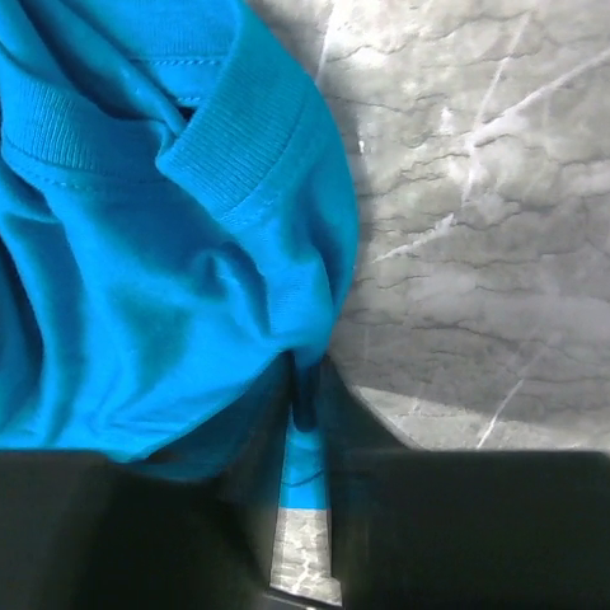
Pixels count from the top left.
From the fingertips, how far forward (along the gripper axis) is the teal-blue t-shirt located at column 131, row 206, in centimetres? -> 1.0 cm
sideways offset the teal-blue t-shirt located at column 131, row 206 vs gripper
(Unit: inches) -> 1.5 in to the left
